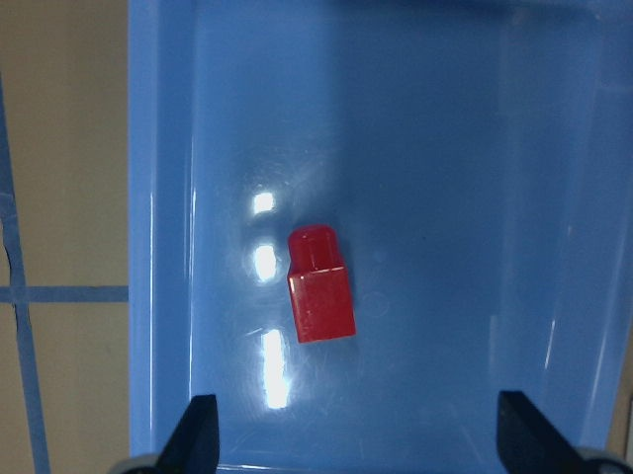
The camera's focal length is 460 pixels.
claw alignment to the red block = Left by 0.014 meters, up by 0.030 meters.
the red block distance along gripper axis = 0.075 meters.
